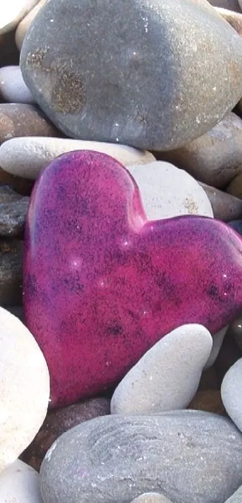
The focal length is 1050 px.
The real-world width of the white pebble @ column 165, row 373 is close to 2.1 centimeters.
Measured end to end, the white pebble @ column 165, row 373 is approximately 3.9 centimeters.
